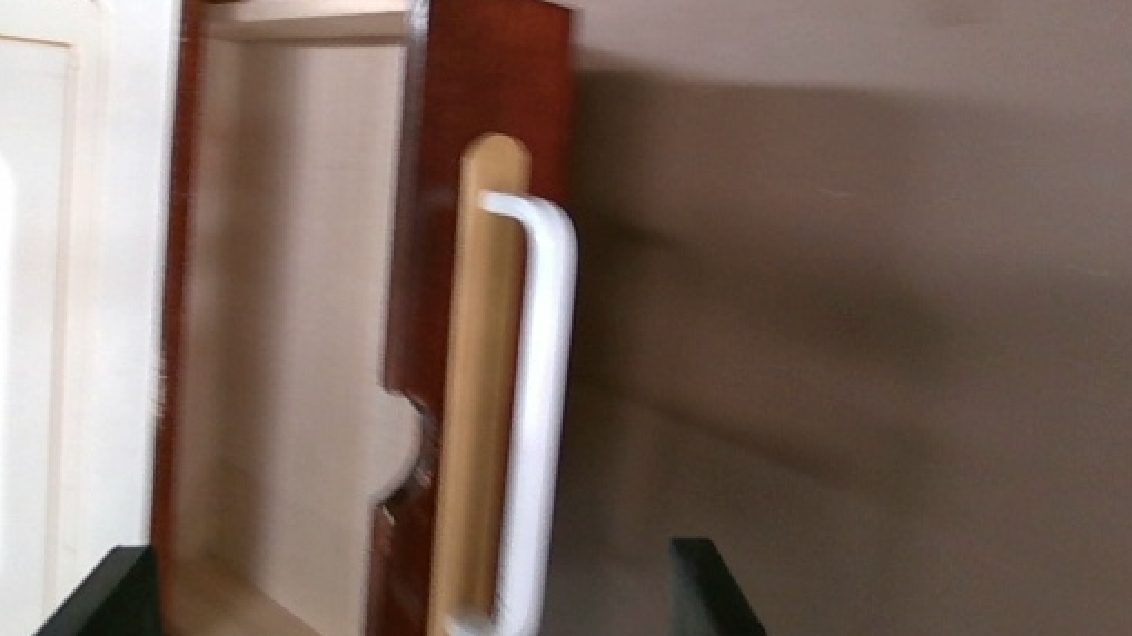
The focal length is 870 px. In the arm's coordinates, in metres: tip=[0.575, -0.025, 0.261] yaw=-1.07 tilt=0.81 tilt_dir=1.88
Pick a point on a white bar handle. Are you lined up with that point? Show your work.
White bar handle: pixel (537, 425)
Going straight down, the gripper lands at: (921, 341)
Offset right in the image ≈ -0.086 m
Offset up in the image ≈ -0.024 m
Image right, in the arm's axes = (cos(yaw), sin(yaw)) = (cos(-1.07), sin(-1.07)) = (0.480, -0.877)
Image up, in the arm's axes = (-sin(yaw), cos(yaw)) = (0.877, 0.480)
Move = offset right × image right + offset up × image up = -0.086 × (0.480, -0.877) + (-0.024) × (0.877, 0.480) = (-0.062, 0.064) m
New position = tip + move = (0.575, -0.025) + (-0.062, 0.064) = (0.513, 0.039) m
Distance to move = √((-0.062)² + 0.064²) = 0.089 m
Lined up (within 0.02 m)? 0.089 ≥ 0.02, so no
